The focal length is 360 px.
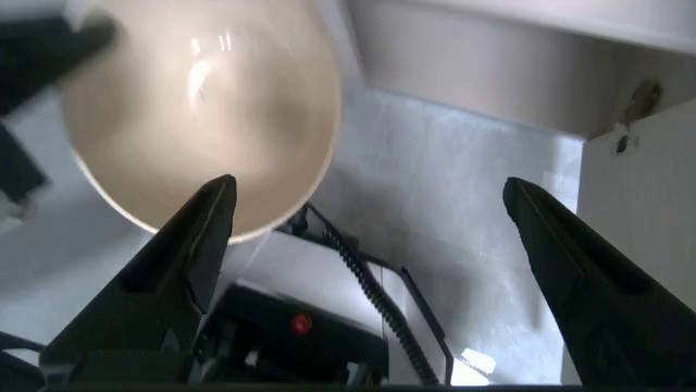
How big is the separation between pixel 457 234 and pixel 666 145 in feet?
1.245

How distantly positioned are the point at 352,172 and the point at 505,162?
319 millimetres

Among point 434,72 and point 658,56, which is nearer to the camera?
point 658,56

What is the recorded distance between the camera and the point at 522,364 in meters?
0.700

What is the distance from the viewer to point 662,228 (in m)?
0.405

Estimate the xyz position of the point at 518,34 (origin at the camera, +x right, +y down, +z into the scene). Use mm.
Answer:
(298, -280, 609)

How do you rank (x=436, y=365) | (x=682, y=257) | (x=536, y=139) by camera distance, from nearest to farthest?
(x=682, y=257) < (x=436, y=365) < (x=536, y=139)

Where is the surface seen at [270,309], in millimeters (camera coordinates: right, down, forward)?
(-132, 198, 610)

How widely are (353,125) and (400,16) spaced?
0.780ft

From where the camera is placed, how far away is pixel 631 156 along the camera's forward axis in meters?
0.476

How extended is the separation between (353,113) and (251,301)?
17.35 inches

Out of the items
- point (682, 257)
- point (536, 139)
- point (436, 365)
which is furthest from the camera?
point (536, 139)

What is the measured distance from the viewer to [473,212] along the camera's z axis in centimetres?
73.4

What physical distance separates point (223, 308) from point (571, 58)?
0.736 meters

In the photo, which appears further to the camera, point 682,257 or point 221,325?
point 221,325

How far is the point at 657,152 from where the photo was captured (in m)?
0.430

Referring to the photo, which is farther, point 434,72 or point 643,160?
point 434,72

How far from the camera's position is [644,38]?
0.324 meters

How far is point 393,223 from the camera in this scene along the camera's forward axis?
758 millimetres

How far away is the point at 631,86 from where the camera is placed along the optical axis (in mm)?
517

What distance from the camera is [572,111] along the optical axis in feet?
1.956

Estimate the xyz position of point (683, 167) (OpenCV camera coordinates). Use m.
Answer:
(0.374, -0.031, 0.388)

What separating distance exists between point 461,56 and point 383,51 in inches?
5.53
